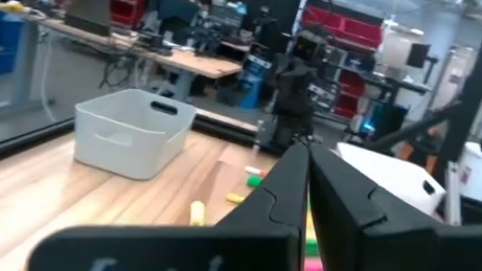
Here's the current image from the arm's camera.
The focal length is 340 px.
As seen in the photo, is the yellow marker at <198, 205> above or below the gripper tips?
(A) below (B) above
A
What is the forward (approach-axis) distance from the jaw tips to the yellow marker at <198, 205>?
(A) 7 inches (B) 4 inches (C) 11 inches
C
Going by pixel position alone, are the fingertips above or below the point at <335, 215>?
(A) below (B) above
B
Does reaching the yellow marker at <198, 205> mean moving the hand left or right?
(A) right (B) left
B
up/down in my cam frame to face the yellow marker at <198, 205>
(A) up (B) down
B
